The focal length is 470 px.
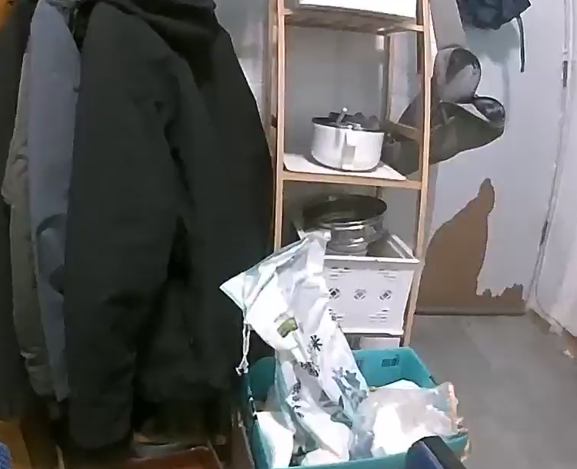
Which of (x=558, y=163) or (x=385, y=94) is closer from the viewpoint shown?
(x=385, y=94)

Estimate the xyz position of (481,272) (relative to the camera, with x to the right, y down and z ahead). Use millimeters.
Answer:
(836, 138, 1906)

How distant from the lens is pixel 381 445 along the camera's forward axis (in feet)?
2.265

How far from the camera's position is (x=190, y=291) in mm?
715

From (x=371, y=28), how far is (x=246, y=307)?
0.698m

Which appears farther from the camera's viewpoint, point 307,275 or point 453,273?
point 453,273

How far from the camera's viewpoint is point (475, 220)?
71.80 inches

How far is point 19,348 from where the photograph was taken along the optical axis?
638mm

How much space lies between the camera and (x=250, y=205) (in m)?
0.819

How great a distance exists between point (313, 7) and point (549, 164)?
147.1cm

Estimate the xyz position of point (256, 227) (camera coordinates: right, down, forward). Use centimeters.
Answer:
(-5.5, -1.3, 82.3)

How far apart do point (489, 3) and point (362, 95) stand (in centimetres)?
75.9

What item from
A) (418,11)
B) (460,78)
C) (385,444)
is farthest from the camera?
(460,78)

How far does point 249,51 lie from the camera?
1080 mm

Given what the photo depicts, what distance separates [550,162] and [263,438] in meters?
1.729

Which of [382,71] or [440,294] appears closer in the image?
[382,71]

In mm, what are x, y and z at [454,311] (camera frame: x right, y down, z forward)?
(728, 311, 1947)

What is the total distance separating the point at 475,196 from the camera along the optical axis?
5.877 ft

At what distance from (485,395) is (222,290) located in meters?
1.111

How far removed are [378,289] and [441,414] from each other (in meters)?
0.295

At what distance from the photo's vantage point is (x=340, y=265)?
89.2 cm

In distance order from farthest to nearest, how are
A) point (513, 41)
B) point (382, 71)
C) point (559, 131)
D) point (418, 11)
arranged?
point (559, 131), point (513, 41), point (382, 71), point (418, 11)

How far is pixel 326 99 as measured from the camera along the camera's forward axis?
1.129 m
